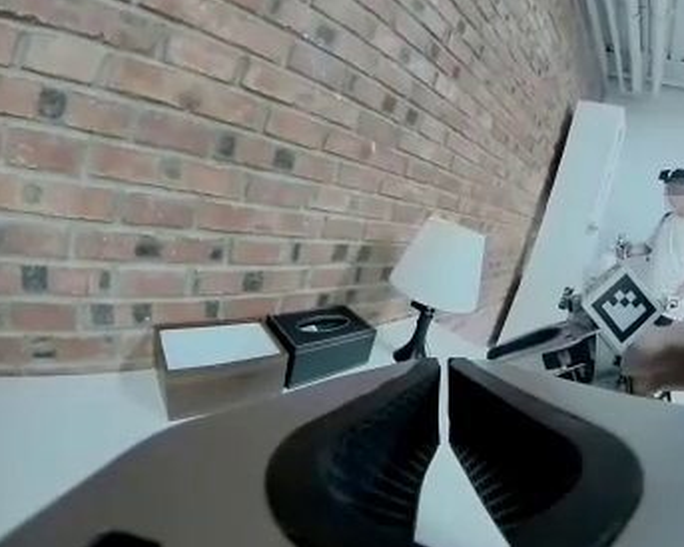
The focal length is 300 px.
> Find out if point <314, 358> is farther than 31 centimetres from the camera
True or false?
true
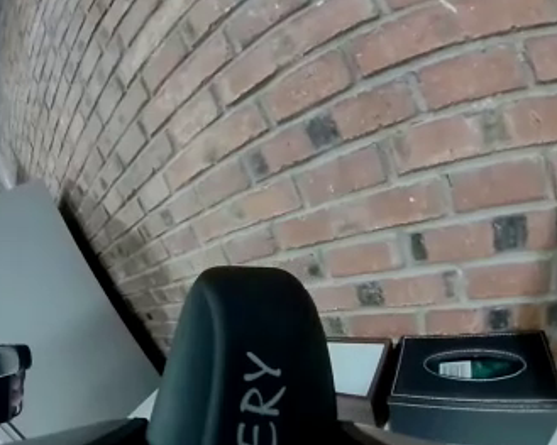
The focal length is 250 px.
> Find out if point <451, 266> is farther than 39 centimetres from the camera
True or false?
false
